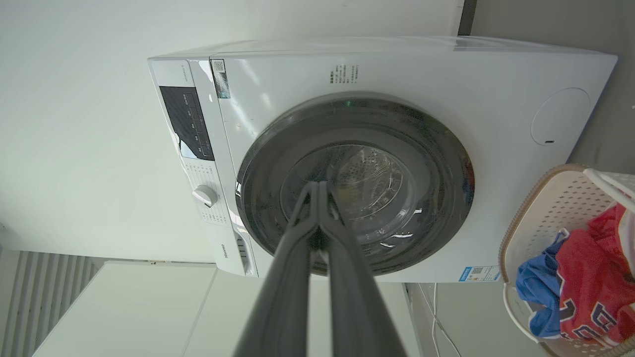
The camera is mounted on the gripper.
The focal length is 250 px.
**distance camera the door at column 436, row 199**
494 mm or so.

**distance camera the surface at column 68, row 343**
1081 mm or so.

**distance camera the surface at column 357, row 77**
413 mm or so.

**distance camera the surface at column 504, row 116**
440 mm or so.

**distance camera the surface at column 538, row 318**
397 mm or so.

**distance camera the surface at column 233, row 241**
649 mm or so.

